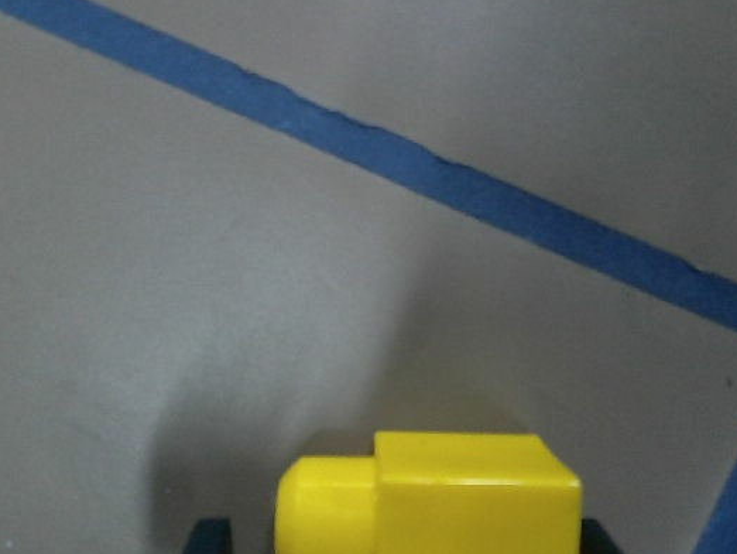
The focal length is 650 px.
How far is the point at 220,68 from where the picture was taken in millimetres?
147

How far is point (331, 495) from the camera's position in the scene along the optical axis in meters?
0.13

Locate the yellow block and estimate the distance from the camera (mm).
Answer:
[462, 527], 119 mm

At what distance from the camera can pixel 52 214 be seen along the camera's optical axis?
0.482 ft

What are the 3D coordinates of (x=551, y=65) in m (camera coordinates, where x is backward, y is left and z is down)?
(-0.149, -0.041, -0.047)

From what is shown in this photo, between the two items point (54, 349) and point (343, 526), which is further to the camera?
point (54, 349)

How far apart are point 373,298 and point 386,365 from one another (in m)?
0.02

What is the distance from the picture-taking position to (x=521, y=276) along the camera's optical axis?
150 mm

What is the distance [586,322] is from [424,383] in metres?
0.04

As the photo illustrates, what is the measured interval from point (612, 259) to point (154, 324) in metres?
0.10

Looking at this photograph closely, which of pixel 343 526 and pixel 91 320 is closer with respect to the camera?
pixel 343 526

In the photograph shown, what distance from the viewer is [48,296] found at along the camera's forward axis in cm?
14.8

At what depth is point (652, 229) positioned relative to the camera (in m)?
0.15

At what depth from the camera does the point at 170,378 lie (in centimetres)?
14.9

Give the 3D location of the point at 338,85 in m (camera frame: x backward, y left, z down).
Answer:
(-0.148, 0.007, -0.043)

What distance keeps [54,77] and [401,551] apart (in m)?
0.12

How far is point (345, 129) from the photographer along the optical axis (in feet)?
0.49
